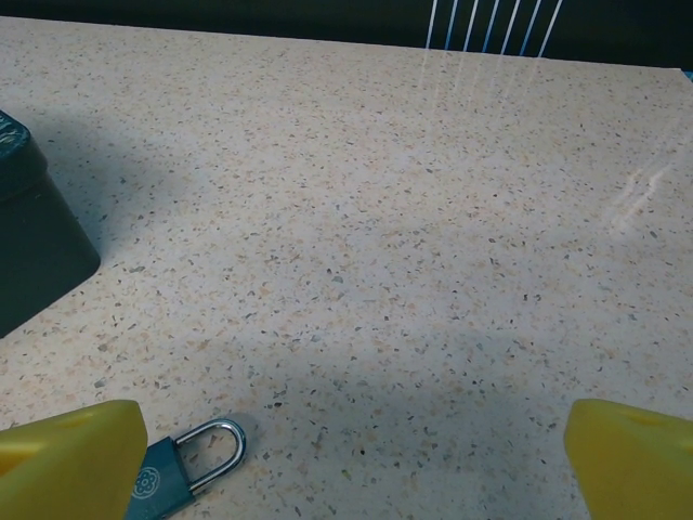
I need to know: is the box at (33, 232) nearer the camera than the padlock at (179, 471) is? No.
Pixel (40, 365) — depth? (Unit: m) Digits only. 0.178
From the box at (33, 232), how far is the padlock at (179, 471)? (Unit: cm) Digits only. 11.5
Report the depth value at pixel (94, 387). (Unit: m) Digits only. 0.173
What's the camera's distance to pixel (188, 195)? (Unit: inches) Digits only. 9.8
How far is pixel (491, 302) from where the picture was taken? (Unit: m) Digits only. 0.210
